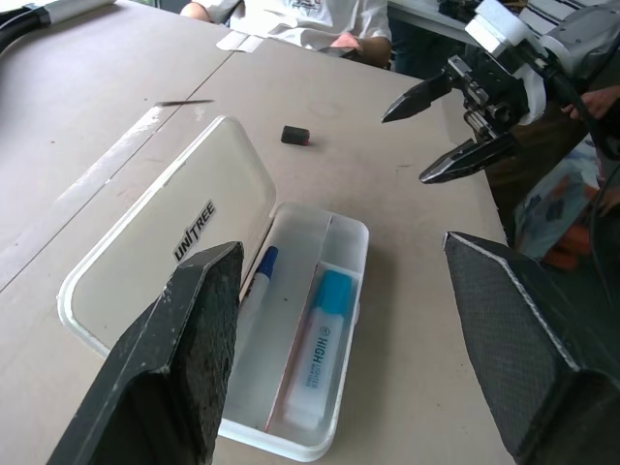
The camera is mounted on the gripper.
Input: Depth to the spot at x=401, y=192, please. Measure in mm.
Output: 400 mm.
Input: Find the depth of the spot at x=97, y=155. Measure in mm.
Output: 344 mm.
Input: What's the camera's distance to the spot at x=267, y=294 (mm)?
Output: 269 mm.
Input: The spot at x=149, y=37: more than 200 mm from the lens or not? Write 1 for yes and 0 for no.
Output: 1
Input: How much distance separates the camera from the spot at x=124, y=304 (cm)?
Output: 18.1 cm.
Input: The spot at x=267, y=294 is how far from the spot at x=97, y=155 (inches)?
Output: 8.3 in.
